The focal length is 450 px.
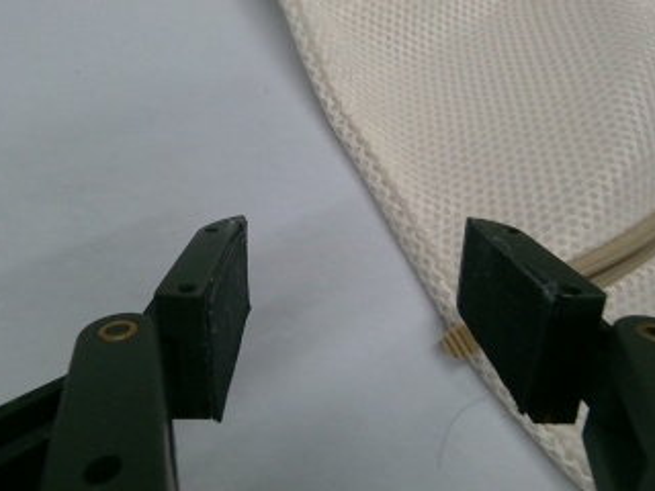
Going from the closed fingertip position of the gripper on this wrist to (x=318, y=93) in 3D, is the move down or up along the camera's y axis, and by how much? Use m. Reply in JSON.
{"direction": "up", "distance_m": 0.065}

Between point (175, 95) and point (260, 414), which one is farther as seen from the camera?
point (175, 95)

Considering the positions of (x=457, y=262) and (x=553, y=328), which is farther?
(x=457, y=262)

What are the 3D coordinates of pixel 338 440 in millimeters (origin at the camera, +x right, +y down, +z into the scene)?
(3, 61, 137)

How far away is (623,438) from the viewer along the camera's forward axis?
0.064 metres

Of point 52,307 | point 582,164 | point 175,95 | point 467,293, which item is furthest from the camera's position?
point 582,164

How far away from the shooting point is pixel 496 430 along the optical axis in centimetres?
15.2

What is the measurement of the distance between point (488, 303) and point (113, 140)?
0.133m

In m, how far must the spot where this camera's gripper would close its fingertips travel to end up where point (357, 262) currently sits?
0.050

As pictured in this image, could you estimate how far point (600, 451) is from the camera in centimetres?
6.9

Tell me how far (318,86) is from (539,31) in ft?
0.415

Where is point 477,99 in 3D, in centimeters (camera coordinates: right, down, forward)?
(6.9, -6.7, 20.6)

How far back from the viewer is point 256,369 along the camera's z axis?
139mm

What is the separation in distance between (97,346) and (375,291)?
0.353ft

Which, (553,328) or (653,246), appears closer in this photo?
(553,328)

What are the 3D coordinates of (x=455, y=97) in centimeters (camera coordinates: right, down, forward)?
(5.8, -6.7, 20.3)

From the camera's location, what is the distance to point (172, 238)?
14.5 cm

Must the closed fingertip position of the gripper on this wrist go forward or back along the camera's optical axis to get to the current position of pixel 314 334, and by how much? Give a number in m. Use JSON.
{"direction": "forward", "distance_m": 0.036}

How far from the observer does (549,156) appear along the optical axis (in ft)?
0.659

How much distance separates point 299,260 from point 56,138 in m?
0.093

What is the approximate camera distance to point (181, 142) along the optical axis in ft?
0.524

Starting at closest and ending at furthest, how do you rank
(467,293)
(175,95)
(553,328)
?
(553,328)
(467,293)
(175,95)

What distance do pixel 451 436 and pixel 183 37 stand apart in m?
0.181

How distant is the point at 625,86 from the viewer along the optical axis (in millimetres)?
226

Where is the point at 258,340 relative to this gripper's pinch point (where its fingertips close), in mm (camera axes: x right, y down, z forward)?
(-28, 29, 30)

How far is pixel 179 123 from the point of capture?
16.2cm

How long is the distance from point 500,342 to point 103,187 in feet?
0.421
